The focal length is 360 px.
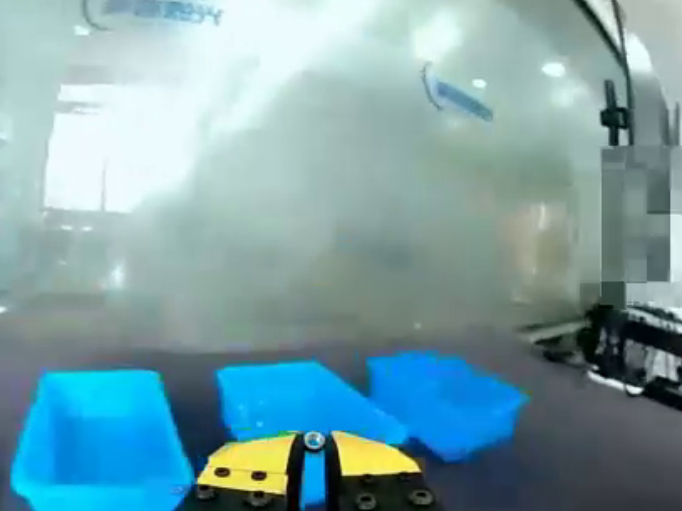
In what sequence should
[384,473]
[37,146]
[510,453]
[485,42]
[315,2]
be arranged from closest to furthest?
1. [384,473]
2. [510,453]
3. [37,146]
4. [315,2]
5. [485,42]

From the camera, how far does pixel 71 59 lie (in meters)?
0.348

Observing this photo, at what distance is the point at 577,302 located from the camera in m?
1.192

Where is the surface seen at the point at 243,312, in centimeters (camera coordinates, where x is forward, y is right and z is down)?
(54.5, -15.4, 9.0)

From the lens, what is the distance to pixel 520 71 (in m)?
0.841

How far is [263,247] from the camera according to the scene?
21.55 inches

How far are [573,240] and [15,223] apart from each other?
59.58 inches

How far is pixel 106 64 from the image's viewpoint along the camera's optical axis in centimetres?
38.0

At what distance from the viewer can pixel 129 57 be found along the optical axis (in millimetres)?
396

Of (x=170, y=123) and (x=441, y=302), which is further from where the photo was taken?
(x=441, y=302)

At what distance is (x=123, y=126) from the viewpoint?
1.357ft

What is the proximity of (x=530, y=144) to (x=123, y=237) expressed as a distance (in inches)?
39.56

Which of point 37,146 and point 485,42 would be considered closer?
point 37,146

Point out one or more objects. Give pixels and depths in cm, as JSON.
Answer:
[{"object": "dark table", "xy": [557, 464], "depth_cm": 27.2}]

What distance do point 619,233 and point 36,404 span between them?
5.843 feet

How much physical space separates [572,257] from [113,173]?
1.358m

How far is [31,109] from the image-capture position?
33.1cm

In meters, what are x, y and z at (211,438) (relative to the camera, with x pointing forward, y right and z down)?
(0.285, -0.119, 0.170)
